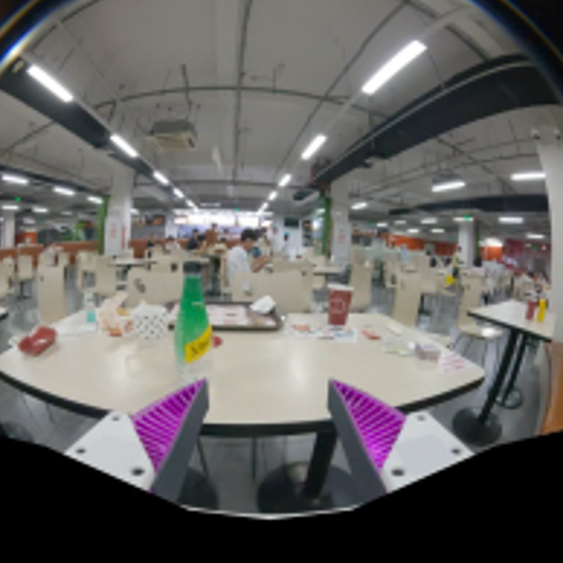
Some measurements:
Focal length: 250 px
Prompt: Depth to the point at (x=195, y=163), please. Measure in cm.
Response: 603.8

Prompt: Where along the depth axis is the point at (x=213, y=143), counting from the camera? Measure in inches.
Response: 197.2

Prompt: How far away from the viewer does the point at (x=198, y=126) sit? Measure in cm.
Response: 420.8

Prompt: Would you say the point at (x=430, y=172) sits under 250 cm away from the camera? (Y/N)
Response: N

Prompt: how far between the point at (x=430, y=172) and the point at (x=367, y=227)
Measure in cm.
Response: 296.5

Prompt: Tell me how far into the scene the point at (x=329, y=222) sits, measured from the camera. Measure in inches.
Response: 291.8

